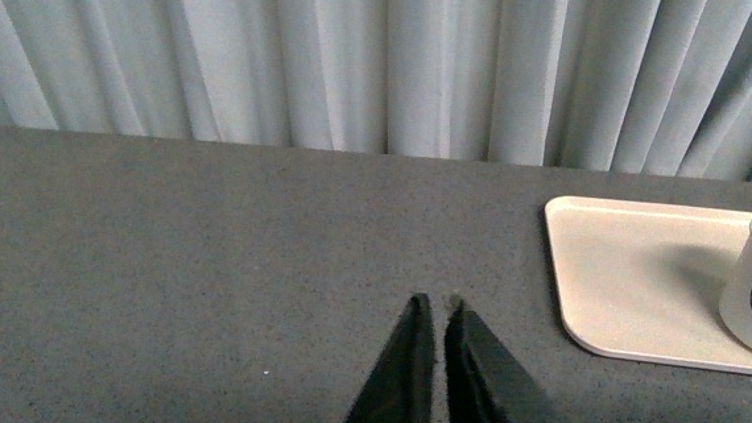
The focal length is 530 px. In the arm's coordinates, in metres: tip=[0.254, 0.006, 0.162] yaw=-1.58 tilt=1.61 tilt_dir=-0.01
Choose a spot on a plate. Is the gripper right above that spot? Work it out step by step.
Plate: at (626, 272)
Where the gripper would land: below the image
Gap right in the image ≈ 0.219 m
Gap up in the image ≈ 0.320 m
Image right, in the arm's axes = (cos(yaw), sin(yaw)) = (cos(-1.58), sin(-1.58)) = (-0.009, -1.000)
Image up, in the arm's axes = (-sin(yaw), cos(yaw)) = (1.000, -0.009)
Move = gap right · image right + gap up · image up = 0.219 · (-0.009, -1.000) + 0.320 · (1.000, -0.009) = (0.318, -0.222) m
New position = tip + move = (0.254, 0.006) + (0.318, -0.222) = (0.572, -0.216) m
Distance to move = √(0.318² + (-0.222)²) = 0.388 m
Lined up (within 0.02 m)? 0.388 ≥ 0.02, so no
